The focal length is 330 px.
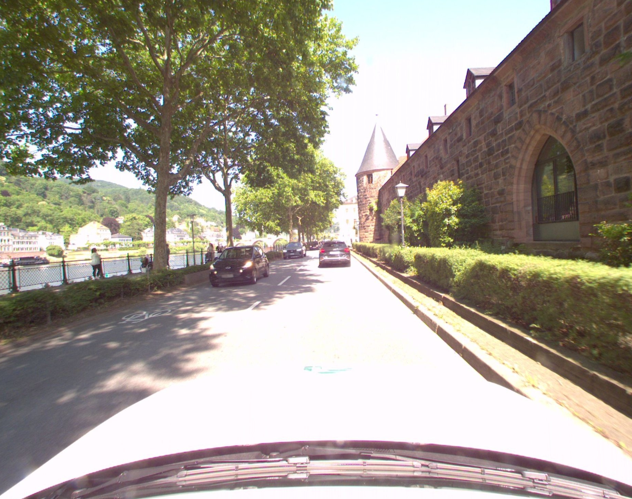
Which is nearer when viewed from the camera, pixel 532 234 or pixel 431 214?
pixel 532 234

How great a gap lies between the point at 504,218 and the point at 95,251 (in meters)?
20.8

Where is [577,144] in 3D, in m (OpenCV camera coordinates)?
(8.59, -3.41, 10.50)

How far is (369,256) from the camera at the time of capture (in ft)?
71.2

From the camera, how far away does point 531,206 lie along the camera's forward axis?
1414 cm

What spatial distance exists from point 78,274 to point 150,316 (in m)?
12.4

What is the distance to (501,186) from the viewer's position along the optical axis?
15474 millimetres

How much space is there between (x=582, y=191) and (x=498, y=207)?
17.7 ft

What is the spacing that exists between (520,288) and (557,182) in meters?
13.3

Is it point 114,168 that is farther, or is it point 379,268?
point 114,168

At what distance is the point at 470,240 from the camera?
19.2 metres

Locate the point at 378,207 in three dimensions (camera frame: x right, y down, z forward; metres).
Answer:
(9.45, -6.23, 49.70)

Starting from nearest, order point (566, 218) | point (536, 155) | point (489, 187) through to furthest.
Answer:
point (566, 218), point (536, 155), point (489, 187)

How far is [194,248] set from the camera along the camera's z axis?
76.8 ft

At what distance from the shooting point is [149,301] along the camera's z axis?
399 inches

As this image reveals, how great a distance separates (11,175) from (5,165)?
46.6 inches

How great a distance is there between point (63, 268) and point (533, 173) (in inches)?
858

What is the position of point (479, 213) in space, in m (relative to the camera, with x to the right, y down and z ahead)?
(8.59, -1.85, 17.06)

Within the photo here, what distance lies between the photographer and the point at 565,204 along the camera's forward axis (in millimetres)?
12078

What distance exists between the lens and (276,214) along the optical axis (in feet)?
162

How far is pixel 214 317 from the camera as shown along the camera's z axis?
7.14 metres

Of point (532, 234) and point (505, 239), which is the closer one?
point (532, 234)

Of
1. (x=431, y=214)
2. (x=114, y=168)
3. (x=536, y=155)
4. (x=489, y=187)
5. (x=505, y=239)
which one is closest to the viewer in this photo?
(x=536, y=155)
